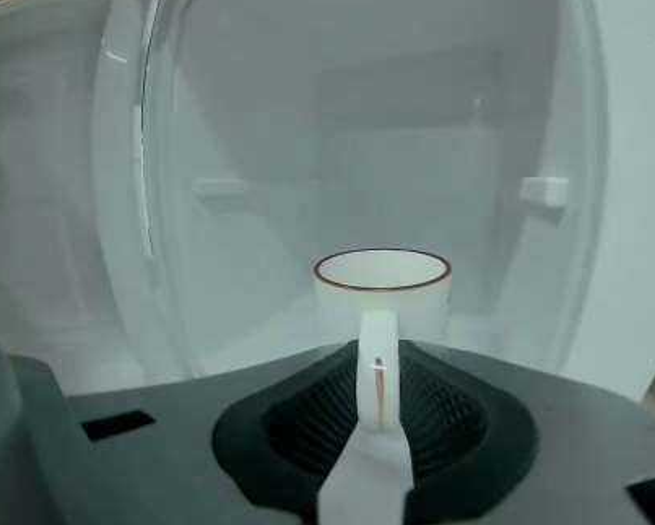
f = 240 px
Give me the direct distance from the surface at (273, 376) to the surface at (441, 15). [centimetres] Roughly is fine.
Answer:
45 cm
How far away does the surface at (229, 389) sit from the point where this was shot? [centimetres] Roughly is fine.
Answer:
8 cm
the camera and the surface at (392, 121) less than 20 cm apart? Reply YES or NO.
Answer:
NO
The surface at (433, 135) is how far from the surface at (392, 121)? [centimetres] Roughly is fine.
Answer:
7 cm
